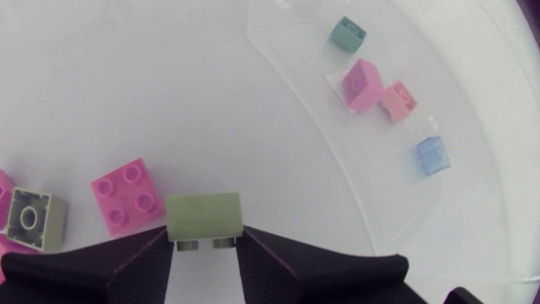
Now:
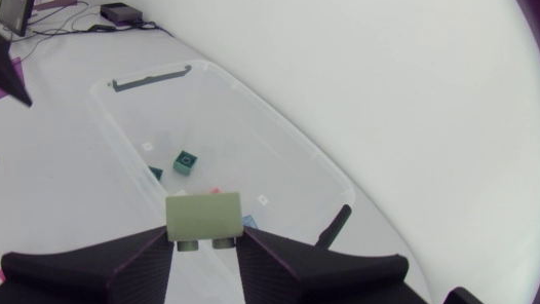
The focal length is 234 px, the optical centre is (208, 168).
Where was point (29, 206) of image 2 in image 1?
[60, 67]
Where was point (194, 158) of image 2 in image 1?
[362, 32]
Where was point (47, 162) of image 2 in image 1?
[109, 7]
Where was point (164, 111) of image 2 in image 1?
out of view
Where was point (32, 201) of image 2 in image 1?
[68, 59]
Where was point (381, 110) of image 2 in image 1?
out of view
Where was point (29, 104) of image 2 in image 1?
out of view
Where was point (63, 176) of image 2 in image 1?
[134, 20]
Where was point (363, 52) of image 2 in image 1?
out of view
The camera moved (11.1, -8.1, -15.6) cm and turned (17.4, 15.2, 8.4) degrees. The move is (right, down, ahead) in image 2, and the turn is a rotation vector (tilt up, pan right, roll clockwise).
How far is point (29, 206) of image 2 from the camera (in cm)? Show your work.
In image 1: (60, 67)
Lens distortion: too large to triangulate
Depth ≈ 29.0 cm
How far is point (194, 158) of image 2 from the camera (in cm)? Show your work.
In image 1: (362, 32)
Lens distortion: too large to triangulate
Depth ≈ 40.2 cm
